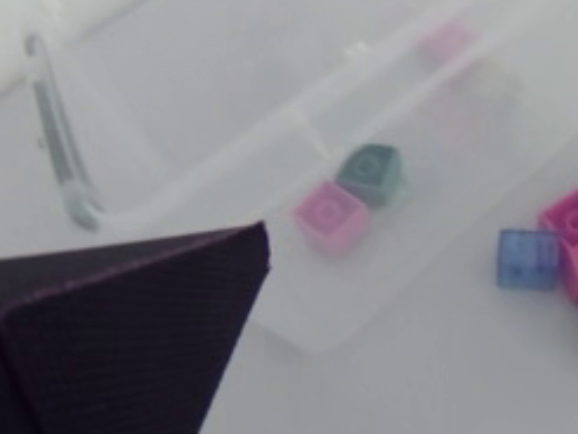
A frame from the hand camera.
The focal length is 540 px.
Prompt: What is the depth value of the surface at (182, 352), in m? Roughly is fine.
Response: 0.08 m

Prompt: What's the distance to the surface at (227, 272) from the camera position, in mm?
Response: 95 mm

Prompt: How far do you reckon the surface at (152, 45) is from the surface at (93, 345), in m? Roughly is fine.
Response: 0.26 m

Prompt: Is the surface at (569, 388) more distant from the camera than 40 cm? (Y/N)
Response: N

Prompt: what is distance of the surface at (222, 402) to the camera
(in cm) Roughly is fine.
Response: 29 cm

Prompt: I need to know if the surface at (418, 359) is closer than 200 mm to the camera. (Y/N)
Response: N

